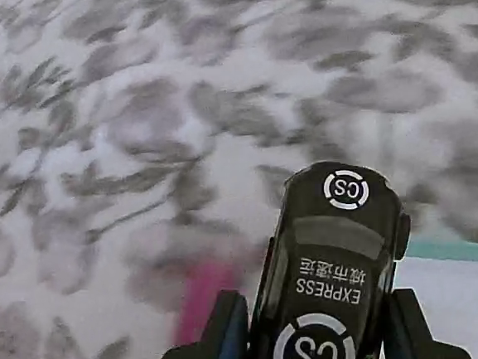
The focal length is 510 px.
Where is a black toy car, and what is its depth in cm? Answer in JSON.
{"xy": [343, 230], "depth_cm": 12.0}
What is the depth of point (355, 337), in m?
0.106
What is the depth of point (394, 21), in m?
0.350
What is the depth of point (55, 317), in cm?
26.5
